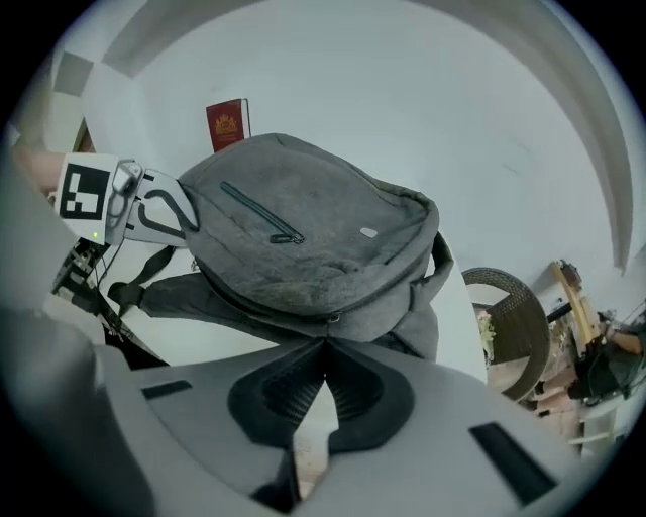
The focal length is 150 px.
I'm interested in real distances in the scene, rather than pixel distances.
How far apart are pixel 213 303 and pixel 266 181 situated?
0.183m

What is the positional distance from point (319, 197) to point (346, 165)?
0.399 feet

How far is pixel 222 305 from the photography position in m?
0.147

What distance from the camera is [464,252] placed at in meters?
0.625

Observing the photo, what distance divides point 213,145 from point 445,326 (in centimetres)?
80.7

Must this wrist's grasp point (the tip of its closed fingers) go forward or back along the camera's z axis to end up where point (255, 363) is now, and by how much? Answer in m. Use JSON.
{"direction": "back", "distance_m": 0.045}

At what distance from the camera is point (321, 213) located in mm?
210

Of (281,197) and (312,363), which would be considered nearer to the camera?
(312,363)

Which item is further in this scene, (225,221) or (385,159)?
(385,159)

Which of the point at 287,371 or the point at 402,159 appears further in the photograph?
the point at 402,159

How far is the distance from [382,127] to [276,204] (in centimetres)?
42.3

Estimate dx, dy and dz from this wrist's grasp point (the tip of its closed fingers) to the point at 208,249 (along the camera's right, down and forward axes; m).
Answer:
(-0.134, -0.066, 0.052)

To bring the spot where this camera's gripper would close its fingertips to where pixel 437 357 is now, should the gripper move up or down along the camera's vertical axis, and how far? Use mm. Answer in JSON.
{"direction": "down", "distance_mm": 56}

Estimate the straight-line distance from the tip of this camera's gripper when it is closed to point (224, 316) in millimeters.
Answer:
107

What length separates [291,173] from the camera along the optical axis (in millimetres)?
214

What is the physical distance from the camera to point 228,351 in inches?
4.91

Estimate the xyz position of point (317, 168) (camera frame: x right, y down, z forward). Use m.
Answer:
(-0.013, -0.154, 0.230)

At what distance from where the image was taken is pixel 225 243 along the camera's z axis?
17.1 cm

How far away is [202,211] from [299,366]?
0.255 meters

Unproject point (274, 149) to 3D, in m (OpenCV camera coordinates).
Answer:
(-0.088, -0.191, 0.222)

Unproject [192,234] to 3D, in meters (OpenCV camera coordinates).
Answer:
(-0.196, -0.038, 0.182)

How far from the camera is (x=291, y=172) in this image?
8.45 inches

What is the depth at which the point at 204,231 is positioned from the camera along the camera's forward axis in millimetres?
188

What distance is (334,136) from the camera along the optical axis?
1.310ft

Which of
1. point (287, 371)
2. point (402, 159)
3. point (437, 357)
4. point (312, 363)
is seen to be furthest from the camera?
point (402, 159)

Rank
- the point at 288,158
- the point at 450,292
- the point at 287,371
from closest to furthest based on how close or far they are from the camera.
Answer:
the point at 287,371, the point at 450,292, the point at 288,158

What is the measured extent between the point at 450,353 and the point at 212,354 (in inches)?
10.32
